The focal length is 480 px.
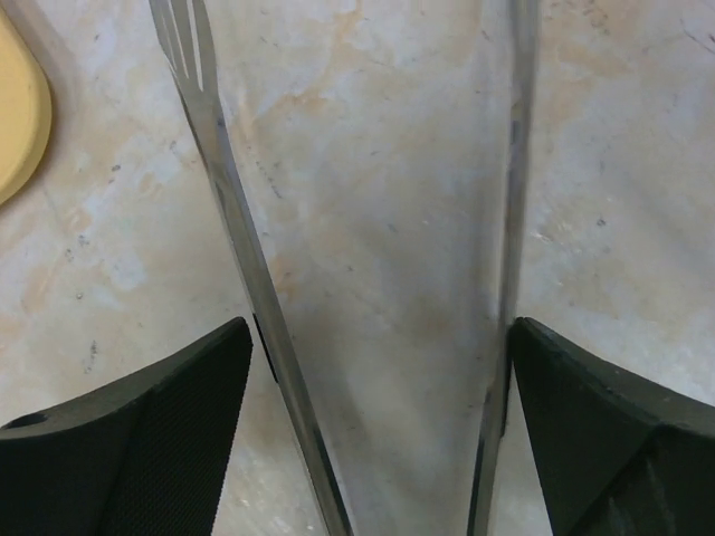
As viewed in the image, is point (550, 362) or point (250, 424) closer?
point (550, 362)

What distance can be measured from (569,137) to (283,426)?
0.132 meters

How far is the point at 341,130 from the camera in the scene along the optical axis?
0.535 feet

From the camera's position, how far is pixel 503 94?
156 mm

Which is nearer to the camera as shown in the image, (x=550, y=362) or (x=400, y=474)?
(x=550, y=362)

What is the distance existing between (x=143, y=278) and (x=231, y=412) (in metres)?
0.065

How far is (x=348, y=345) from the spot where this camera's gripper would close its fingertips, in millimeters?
15

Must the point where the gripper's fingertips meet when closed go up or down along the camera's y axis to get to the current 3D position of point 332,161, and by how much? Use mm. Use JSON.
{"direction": "up", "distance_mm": 55}

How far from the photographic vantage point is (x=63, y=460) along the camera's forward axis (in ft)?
0.211

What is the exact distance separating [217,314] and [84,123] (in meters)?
0.086

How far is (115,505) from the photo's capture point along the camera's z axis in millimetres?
77

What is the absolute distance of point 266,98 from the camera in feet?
0.550

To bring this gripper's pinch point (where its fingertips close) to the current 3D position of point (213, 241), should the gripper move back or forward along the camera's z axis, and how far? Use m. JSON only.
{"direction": "forward", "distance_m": 0.018}

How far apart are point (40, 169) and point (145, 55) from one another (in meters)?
0.056

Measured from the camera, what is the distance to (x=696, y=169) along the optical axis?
0.145m

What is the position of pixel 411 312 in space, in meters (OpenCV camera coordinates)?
(0.018, 0.014, 0.156)

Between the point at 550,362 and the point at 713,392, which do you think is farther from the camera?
the point at 713,392

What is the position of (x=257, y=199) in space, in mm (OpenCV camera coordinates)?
(-34, -23, 166)

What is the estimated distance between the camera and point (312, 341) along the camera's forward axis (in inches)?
6.31

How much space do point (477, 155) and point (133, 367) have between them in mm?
137

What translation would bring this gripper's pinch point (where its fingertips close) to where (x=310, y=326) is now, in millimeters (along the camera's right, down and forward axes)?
(-23, 0, 12)

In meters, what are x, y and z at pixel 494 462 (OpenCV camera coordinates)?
(0.043, 0.061, 0.149)

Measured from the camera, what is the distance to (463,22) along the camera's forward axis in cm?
15.9

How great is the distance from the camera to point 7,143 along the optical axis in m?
0.173

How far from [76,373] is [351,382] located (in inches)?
3.83
